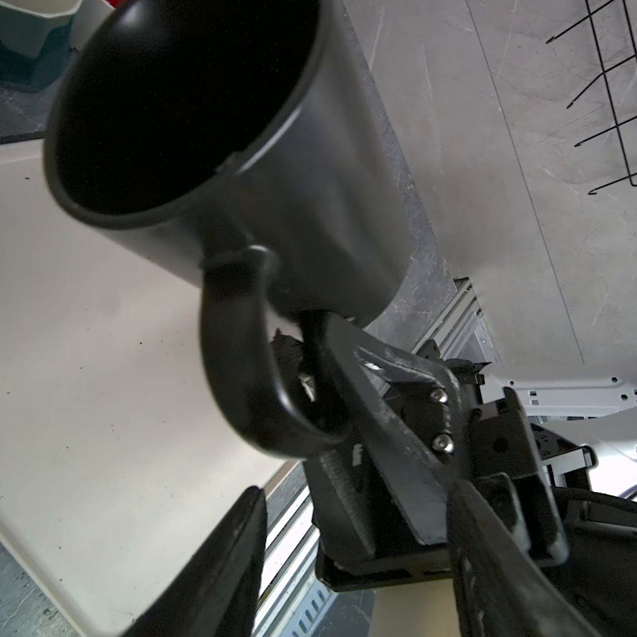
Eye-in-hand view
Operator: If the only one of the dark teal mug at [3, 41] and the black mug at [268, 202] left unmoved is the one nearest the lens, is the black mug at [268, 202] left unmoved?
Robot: yes
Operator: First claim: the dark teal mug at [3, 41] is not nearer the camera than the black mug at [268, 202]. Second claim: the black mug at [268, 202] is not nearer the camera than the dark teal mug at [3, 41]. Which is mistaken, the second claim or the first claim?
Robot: the second claim
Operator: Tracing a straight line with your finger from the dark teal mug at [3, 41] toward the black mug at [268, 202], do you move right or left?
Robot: right
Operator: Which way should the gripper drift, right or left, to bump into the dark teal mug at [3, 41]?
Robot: left
